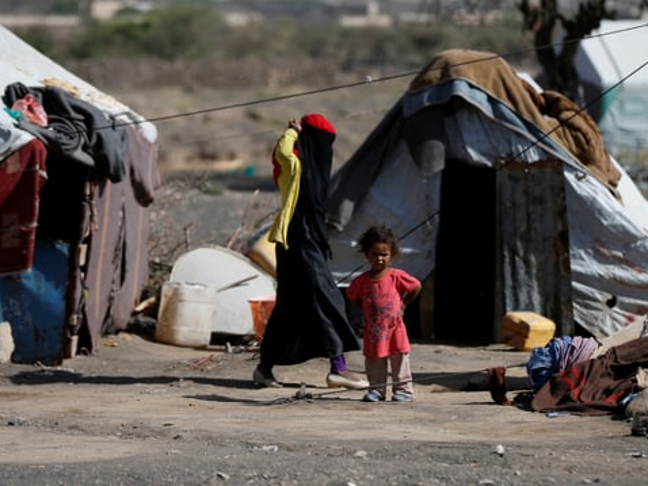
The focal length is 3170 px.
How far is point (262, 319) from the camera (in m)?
21.469
